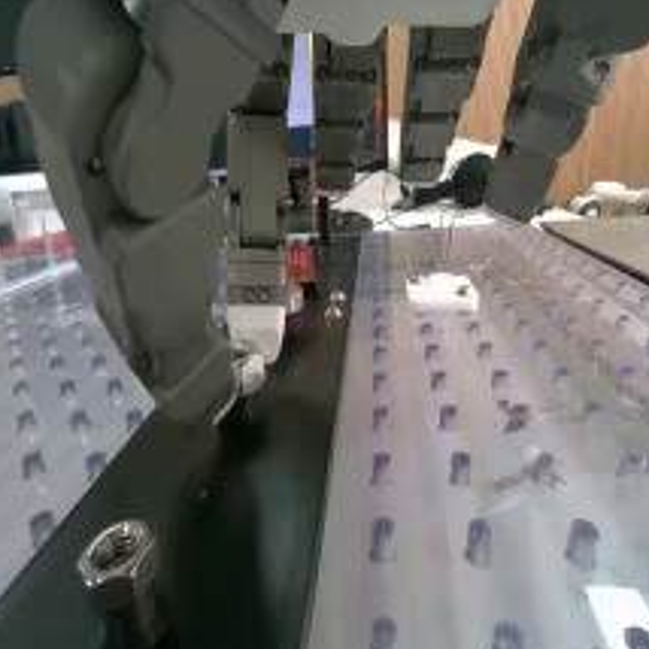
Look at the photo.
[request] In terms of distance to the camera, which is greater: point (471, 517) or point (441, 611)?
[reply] Point (471, 517), it's more distant.
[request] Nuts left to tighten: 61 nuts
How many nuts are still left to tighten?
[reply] There are 61 nuts left to tighten.
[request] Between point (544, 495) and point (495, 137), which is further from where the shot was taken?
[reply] Point (495, 137) is deeper.
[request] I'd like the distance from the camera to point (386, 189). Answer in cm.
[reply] Point (386, 189) sits about 119.4 centimetres away.
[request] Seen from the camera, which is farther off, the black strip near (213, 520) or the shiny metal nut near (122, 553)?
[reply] the black strip
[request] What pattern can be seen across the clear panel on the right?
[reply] It has rows of evenly spaced, dark purplish spots.
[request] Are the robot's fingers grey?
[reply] Yes, the robot's fingers are dark grey.
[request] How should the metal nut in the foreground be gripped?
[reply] Grip it gently on two opposite flat sides so that it doesn't slip.
